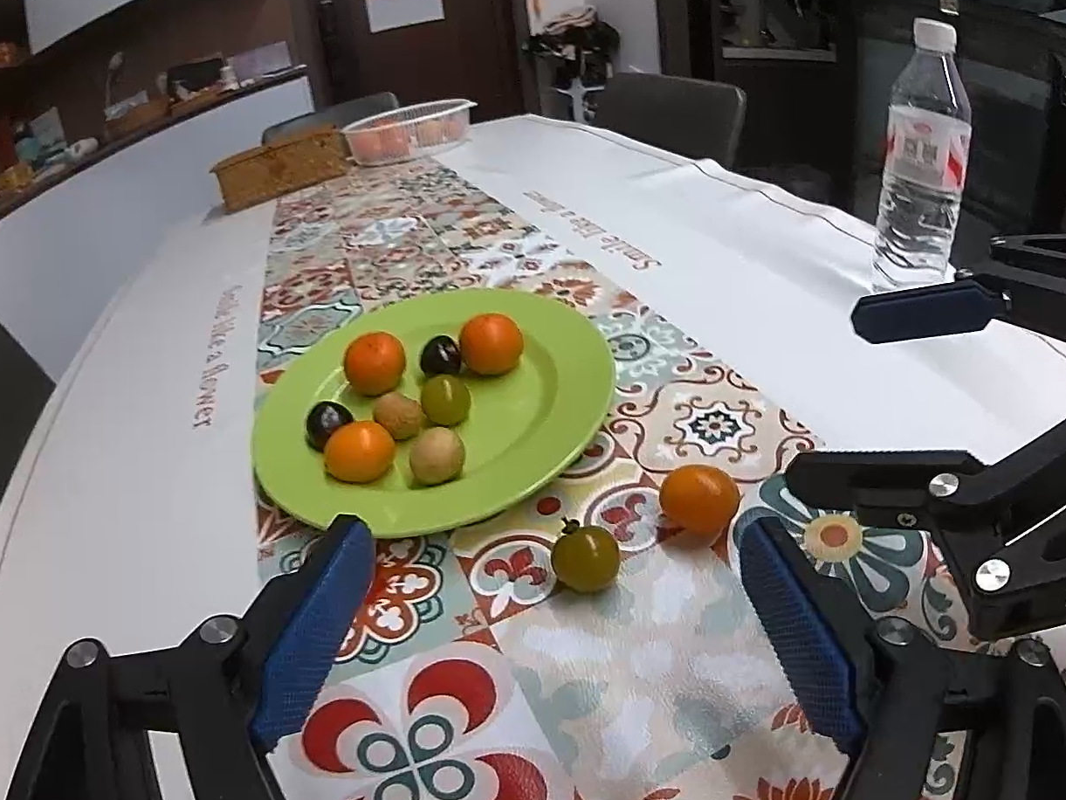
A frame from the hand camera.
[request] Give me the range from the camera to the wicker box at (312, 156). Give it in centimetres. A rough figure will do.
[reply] The wicker box at (312, 156) lies at roughly 86 centimetres from the camera.
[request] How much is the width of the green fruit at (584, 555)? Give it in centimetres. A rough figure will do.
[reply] The green fruit at (584, 555) is approximately 3 centimetres in width.
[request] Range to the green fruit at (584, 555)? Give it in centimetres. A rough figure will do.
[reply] The estimated depth of the green fruit at (584, 555) from the camera is 20 centimetres.
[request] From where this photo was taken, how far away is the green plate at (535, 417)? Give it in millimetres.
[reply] The green plate at (535, 417) sits 293 millimetres from the camera.
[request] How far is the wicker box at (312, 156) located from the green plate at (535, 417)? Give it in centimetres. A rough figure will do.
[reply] Between the wicker box at (312, 156) and the green plate at (535, 417), the distance is 84 centimetres.
